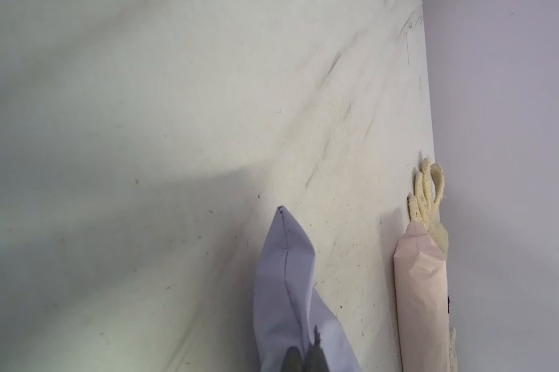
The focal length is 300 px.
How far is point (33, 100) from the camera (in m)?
0.08
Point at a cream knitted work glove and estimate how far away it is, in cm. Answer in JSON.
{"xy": [423, 203], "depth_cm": 39.8}
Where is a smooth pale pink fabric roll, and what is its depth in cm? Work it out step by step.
Pixel: (420, 260)
Opposite edges: (397, 313), (447, 310)
Apparent span = sqrt((447 - 397)**2 + (313 - 310)**2) = 50 px
Actual span ~ 5.0 cm
Distance = focal length * actual span / apparent span = 300 * 5.0 / 50 = 30.0 cm
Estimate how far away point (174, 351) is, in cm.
11.6
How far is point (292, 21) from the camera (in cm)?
18.4
